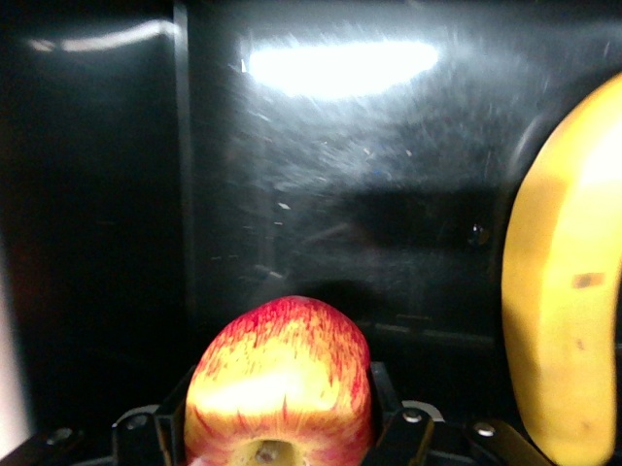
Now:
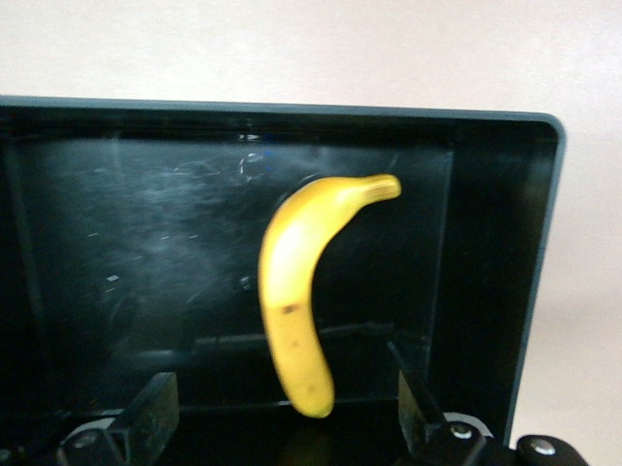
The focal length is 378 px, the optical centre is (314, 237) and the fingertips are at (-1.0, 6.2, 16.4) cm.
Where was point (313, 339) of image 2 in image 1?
[608, 345]
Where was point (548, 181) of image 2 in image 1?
out of view
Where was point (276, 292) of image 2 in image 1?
[572, 245]
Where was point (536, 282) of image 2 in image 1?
out of view
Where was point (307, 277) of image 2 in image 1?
out of view
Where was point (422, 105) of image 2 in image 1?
out of view
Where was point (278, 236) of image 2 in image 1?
[591, 141]
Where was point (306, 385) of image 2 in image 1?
[578, 419]
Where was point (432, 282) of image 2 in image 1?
out of view
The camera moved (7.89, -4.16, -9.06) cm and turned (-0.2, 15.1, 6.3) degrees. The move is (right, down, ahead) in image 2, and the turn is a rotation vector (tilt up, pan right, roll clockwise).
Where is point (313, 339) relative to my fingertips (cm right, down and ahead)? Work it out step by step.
In image 1: (608, 345)
Lens distortion: small
With the camera's turn undone = (608, 345) rotated by (0.2, -15.1, -6.3) degrees = (481, 305)
Disparity in x = 481 - 313 = 168 px
Pixels from centre = 481 - 314 = 167 px
Depth = (focal length * move right - pixels from centre * move ahead) / disparity = (378 * 7.89 - 167 * (-9.06)) / 168 = (2982.42 - (-1513.02)) / 168 = 4495.44 / 168 = 26.8 cm
Right of the camera = (x - centre x) * depth / focal length = (313 - 314) * 26.8 / 378 = -0.1 cm
Down from the camera = (y - centre y) * depth / focal length = (339 - 237) * 26.8 / 378 = 7.2 cm
Offset = (right, down, depth) - fingertips = (-0.1, 7.2, 26.8) - (-1.0, 6.2, 16.4) = (0.9, 1.0, 10.4) cm
Would closing now pinch that exact spot? no
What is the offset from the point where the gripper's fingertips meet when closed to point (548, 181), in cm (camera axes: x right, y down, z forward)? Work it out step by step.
In image 1: out of view, so can't triangulate
Depth by eye ~ 19.5 cm
Right of the camera = (x - centre x) * depth / focal length = (548 - 314) * 19.5 / 378 = 12.1 cm
Down from the camera = (y - centre y) * depth / focal length = (181 - 237) * 19.5 / 378 = -2.9 cm
Offset = (right, down, depth) - fingertips = (12.1, -2.9, 19.5) - (-1.0, 6.2, 16.4) = (13.1, -9.1, 3.1) cm
Would closing now pinch that exact spot? no
